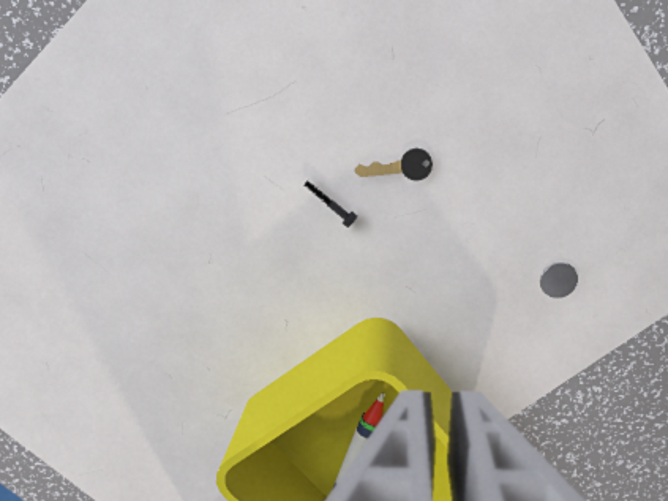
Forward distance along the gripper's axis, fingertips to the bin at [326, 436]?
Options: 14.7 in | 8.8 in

8.8 in

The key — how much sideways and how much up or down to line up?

0.2 in left; 0.4 in up

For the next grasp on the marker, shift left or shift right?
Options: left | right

left

